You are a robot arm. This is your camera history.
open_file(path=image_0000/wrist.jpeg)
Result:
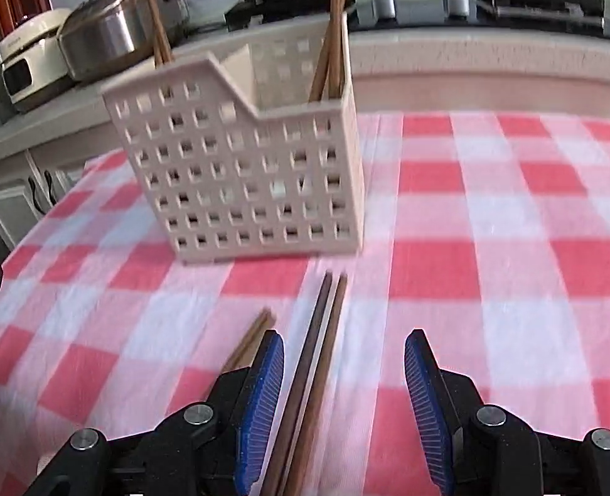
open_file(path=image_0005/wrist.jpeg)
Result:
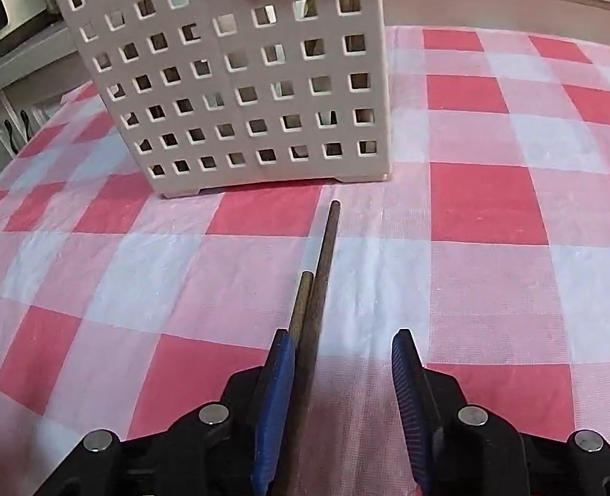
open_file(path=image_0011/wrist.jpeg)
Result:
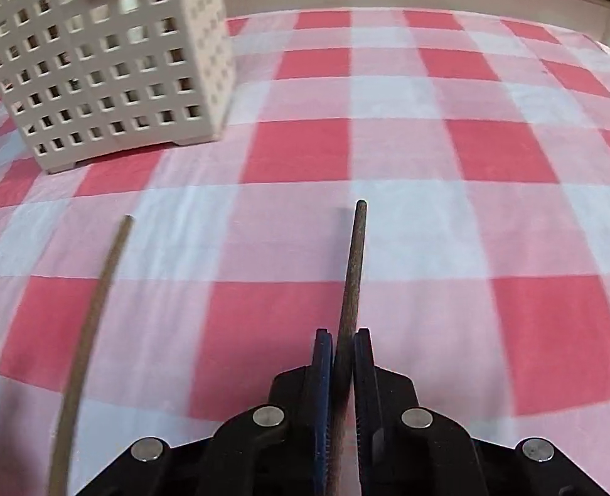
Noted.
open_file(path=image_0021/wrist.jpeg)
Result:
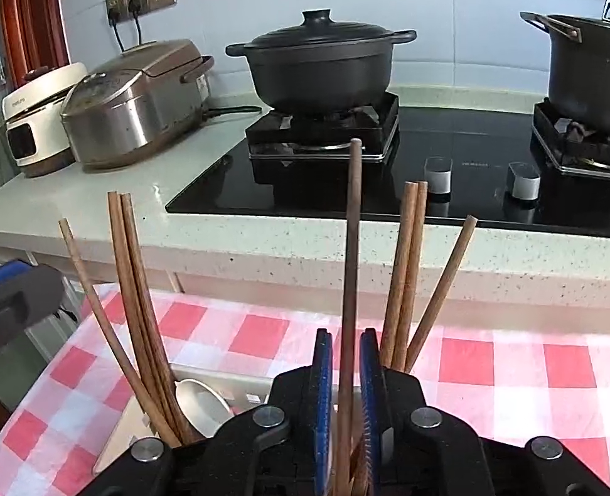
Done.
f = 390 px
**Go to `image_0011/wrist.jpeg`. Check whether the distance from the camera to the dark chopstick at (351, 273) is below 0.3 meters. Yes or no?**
yes

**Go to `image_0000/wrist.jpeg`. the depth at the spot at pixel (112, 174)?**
0.497 meters

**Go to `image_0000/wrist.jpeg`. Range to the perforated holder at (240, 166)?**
0.230 meters

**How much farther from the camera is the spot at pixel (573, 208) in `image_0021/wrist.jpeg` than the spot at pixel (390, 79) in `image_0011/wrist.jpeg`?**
0.124 meters

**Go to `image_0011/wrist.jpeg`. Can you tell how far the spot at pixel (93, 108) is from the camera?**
0.196 meters

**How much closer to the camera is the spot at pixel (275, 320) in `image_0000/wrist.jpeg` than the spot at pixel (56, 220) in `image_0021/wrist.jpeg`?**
0.333 meters

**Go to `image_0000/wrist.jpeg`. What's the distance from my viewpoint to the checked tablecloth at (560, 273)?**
0.208 meters

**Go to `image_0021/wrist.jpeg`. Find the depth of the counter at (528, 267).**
0.315 meters

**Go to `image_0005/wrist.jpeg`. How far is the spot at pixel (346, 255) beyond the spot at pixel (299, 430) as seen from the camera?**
0.047 meters

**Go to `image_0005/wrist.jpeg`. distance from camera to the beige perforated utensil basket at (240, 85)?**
0.162 meters

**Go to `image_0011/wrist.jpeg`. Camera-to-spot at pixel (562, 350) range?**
0.118 meters

